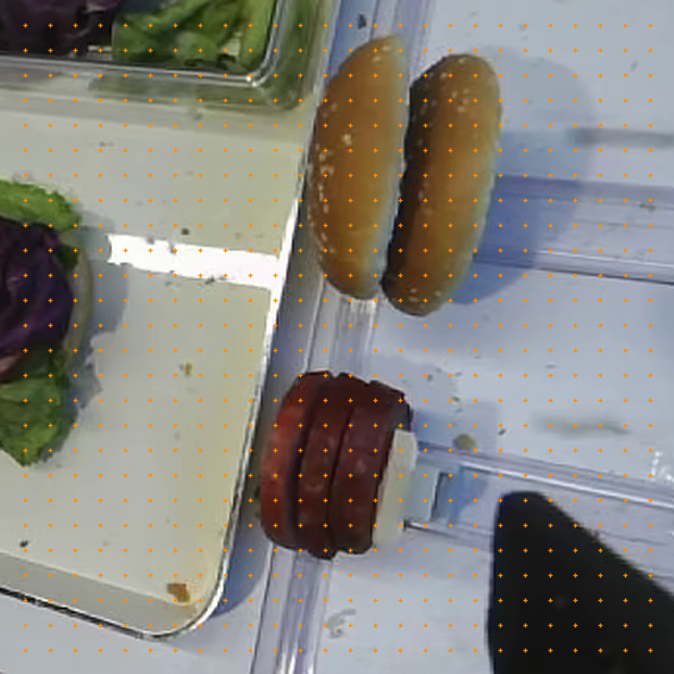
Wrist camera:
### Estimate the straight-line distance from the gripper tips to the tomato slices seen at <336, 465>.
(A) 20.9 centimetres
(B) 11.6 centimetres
A

